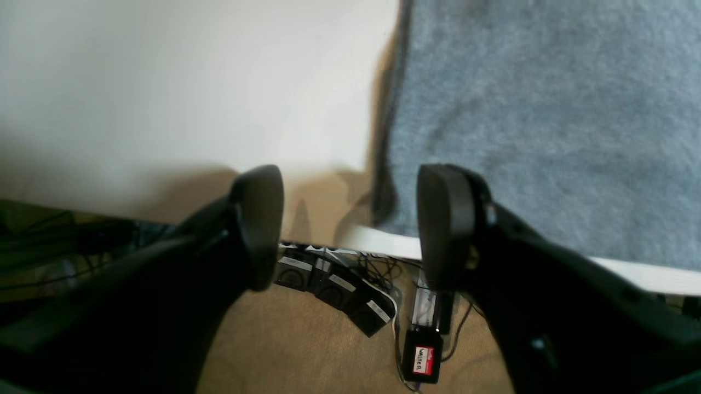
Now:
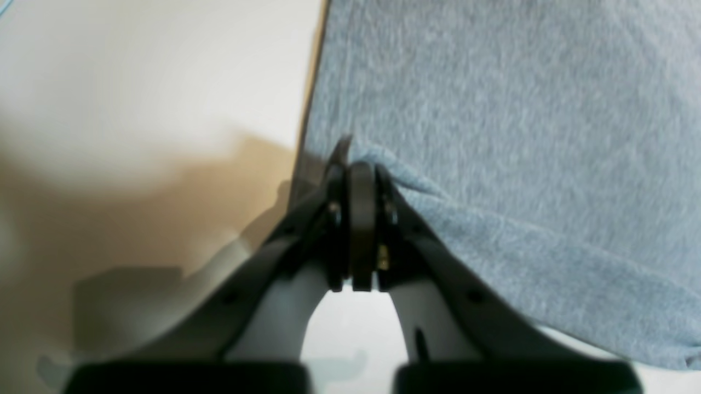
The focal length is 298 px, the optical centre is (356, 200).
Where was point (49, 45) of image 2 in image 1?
out of view
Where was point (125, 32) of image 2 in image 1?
out of view
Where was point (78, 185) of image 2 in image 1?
out of view
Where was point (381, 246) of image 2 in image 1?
on the gripper
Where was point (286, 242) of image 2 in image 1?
on the gripper
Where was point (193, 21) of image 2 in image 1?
out of view
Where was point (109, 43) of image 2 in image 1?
out of view
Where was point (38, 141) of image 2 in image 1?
out of view
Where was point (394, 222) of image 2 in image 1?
on the gripper
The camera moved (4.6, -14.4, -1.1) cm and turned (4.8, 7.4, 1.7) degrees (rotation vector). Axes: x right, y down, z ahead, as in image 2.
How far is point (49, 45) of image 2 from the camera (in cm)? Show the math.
Same point in image 1: out of view, so can't triangulate
Depth by eye ≈ 14.6 cm
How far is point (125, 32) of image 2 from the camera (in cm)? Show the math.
Same point in image 1: out of view, so can't triangulate
Depth by eye ≈ 15.3 cm
